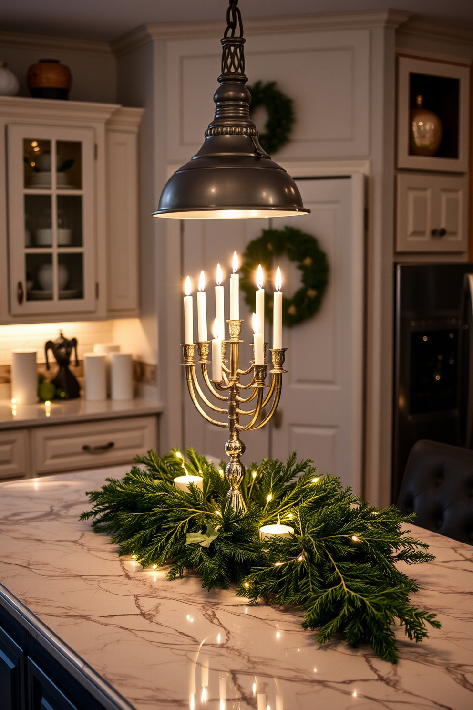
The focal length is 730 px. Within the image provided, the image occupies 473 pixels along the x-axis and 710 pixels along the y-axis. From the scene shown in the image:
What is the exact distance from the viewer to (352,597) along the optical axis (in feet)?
4.00

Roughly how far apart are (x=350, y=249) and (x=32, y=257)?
151cm

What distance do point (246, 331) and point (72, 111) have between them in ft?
4.38

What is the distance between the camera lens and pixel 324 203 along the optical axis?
11.0 feet

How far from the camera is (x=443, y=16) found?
3.33 metres

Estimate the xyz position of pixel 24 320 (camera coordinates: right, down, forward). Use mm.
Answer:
(-1018, -163, 3475)

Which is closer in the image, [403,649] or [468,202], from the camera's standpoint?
[403,649]

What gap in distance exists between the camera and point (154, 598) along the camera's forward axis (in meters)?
1.38

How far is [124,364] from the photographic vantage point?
370 cm

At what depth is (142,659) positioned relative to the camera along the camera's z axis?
1.15m

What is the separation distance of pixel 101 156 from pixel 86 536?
7.69 ft

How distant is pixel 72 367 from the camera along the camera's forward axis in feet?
13.0

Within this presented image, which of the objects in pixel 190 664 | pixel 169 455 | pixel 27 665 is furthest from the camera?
pixel 169 455

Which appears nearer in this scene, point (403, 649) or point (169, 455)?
point (403, 649)

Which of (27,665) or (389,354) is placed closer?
(27,665)

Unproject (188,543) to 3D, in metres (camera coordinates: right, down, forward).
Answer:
(-0.10, 0.38, 1.45)

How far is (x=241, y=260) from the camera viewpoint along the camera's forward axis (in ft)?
11.4

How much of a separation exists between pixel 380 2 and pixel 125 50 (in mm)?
1339

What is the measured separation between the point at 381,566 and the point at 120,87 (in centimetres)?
320

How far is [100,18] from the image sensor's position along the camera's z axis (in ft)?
11.0

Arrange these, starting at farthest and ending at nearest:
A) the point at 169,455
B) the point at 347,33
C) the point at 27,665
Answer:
1. the point at 347,33
2. the point at 169,455
3. the point at 27,665

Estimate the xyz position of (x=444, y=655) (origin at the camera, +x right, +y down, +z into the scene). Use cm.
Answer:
(33, 48, 116)

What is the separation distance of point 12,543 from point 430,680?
1.00 meters
